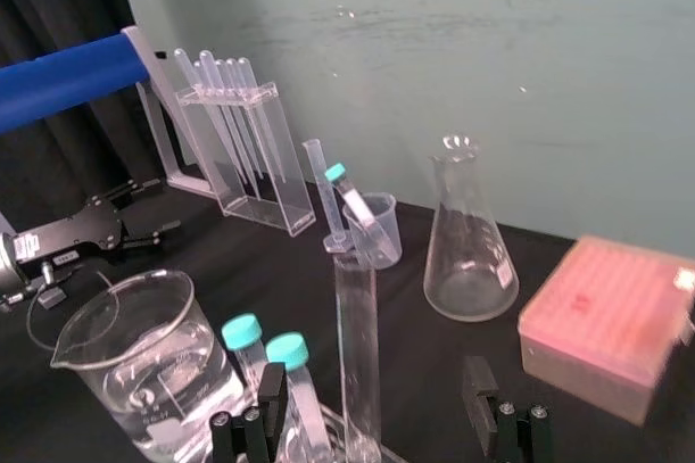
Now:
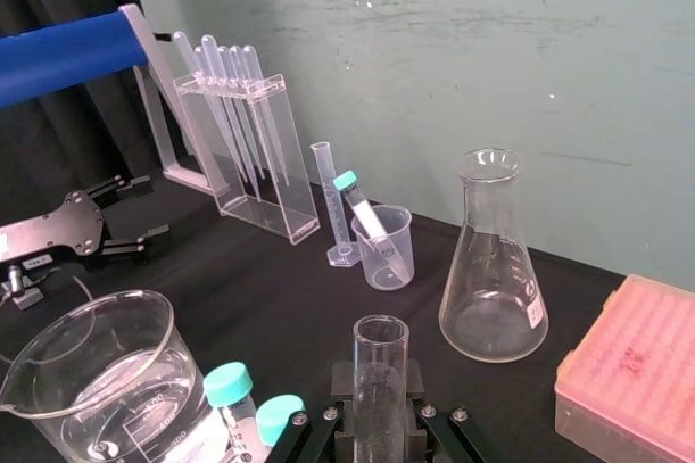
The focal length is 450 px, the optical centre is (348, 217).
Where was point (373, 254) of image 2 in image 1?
[364, 238]
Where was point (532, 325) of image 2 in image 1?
[503, 286]
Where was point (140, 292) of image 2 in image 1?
[164, 272]
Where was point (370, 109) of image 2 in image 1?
[358, 112]
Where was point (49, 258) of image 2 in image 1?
[76, 254]
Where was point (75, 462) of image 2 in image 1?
[118, 413]
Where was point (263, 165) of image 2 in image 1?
[261, 166]
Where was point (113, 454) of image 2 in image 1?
[150, 401]
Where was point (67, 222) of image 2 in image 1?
[89, 222]
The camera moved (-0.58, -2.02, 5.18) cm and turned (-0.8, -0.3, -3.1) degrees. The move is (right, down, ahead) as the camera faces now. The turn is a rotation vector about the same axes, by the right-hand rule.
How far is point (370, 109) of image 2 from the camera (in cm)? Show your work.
In image 1: (358, 112)
Lens distortion: small
With the camera's turn undone = (358, 112) rotated by (0.8, 0.3, 3.1) degrees = (366, 106)
Parallax in x = 366 − 370 = -4 px, too small to triangulate
Depth ≈ 91.3 cm
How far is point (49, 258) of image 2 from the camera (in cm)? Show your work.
In image 1: (76, 254)
Lens distortion: small
With the camera's turn undone = (76, 254) rotated by (0.8, 0.3, 3.1) degrees = (78, 233)
Parallax in x = 78 − 49 = 29 px
Pixels from centre = 78 − 348 = -270 px
Depth = (focal length × move right − pixels from centre × move ahead) / parallax = (450 × (-0.58) − (-270) × 5.18) / 29 = (-261 − (-1398.6)) / 29 = 1137.6 / 29 = 39.2 cm
